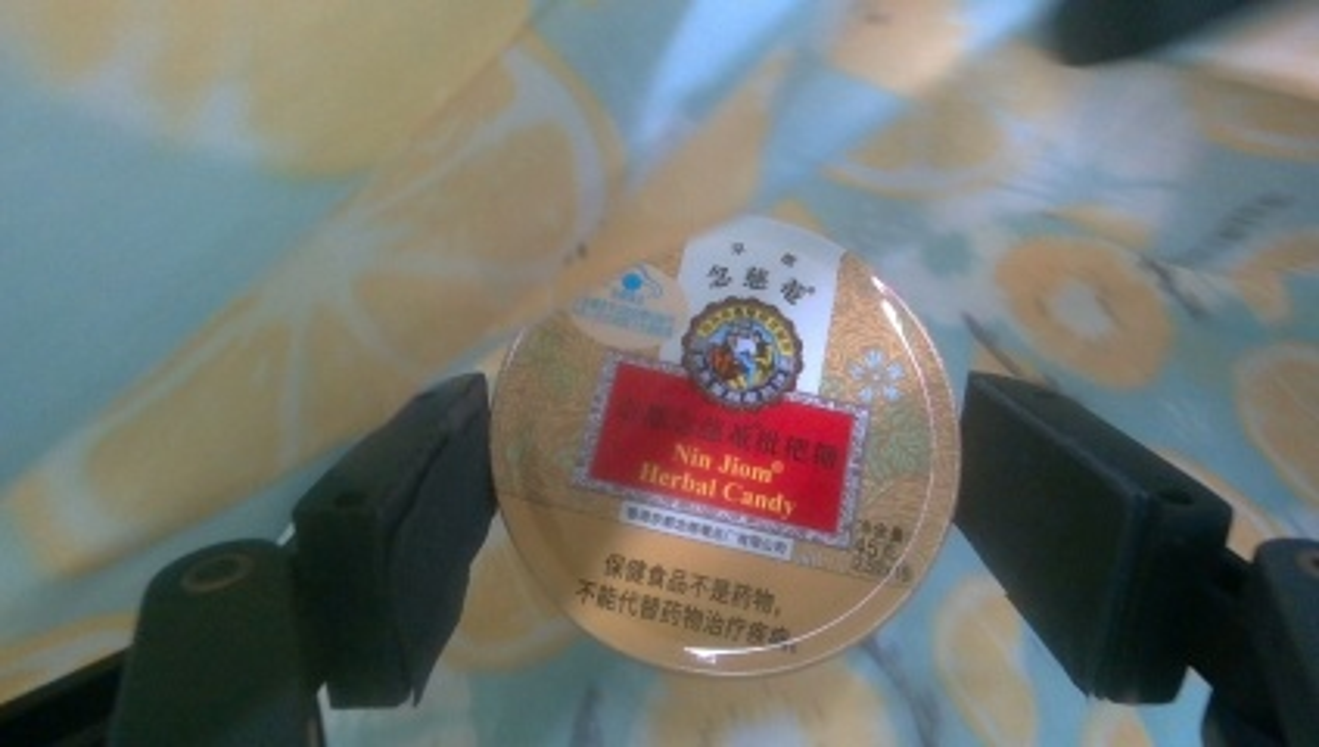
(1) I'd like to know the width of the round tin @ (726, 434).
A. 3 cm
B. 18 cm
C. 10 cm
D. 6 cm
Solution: D
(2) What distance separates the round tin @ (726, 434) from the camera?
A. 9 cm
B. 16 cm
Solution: A
